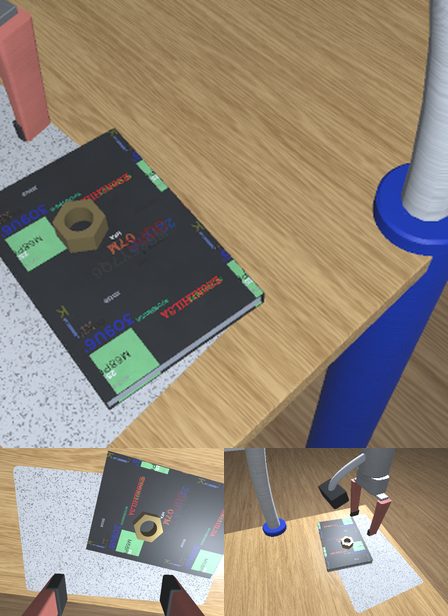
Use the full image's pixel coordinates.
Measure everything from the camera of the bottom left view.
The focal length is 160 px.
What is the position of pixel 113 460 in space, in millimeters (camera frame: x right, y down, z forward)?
(3, -99, 221)

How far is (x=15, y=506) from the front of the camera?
263 mm

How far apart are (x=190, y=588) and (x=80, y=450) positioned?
0.313 meters

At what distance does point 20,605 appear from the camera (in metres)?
1.482

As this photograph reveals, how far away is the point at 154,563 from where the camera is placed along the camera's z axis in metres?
0.275

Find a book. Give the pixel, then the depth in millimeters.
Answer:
[166, 498], 238 millimeters

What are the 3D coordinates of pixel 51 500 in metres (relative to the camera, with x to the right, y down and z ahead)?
(-0.098, -0.050, 0.259)

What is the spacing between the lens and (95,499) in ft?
0.841

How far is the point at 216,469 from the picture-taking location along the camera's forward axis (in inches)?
9.41

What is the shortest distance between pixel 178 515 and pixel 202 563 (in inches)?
3.85

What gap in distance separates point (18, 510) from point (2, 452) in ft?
0.286

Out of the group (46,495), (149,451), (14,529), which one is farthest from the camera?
(14,529)

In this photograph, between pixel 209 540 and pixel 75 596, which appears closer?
pixel 209 540

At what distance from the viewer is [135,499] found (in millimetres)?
239

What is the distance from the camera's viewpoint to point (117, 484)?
232 mm

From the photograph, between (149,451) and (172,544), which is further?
(172,544)

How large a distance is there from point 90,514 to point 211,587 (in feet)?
0.880

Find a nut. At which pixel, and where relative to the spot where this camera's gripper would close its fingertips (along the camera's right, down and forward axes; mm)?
(151,533), offset (59, -42, 118)

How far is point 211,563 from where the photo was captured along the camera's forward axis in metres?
0.272
